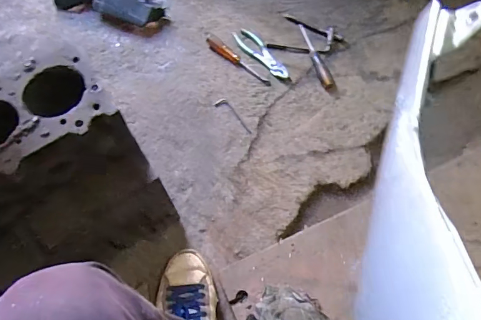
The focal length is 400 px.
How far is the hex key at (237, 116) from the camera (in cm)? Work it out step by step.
Opposite edges: (214, 102), (252, 132)
True size across the line of sight ≈ 11.0 cm
Size in pixels = sqrt((252 - 214)^2 + (132 - 102)^2) = 48 px
Depth = focal length * true size / size in pixels = 400 * 11.0 / 48 = 91.7 cm
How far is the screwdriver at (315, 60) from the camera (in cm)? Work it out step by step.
Opposite edges: (298, 25), (332, 88)
True size across the line of sight ≈ 17.7 cm
Size in pixels = sqrt((332 - 298)^2 + (88 - 25)^2) = 72 px
Depth = focal length * true size / size in pixels = 400 * 17.7 / 72 = 98.3 cm
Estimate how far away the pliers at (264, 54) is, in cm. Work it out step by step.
Opposite edges: (233, 32), (290, 79)
True size across the line of sight ≈ 18.4 cm
Size in pixels = sqrt((290 - 233)^2 + (79 - 32)^2) = 74 px
Depth = focal length * true size / size in pixels = 400 * 18.4 / 74 = 99.5 cm
